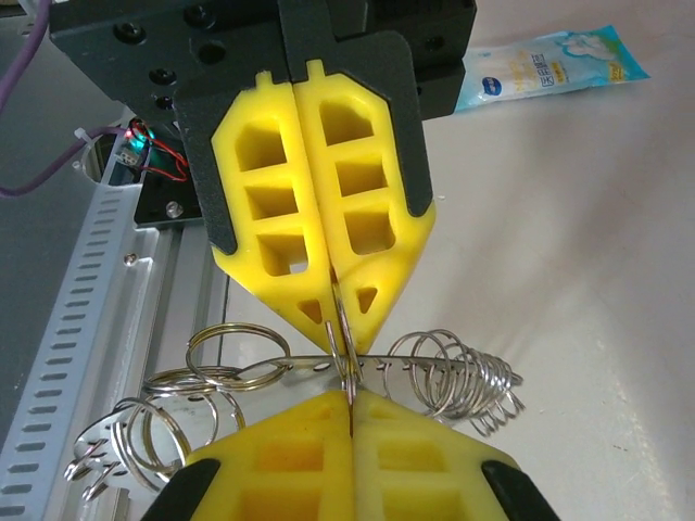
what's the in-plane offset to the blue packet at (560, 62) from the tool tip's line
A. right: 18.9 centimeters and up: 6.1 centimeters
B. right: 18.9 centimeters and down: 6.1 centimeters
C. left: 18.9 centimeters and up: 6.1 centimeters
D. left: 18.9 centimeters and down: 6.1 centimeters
A. right: 18.9 centimeters and up: 6.1 centimeters
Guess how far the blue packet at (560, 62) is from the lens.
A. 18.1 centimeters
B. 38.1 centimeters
B. 38.1 centimeters
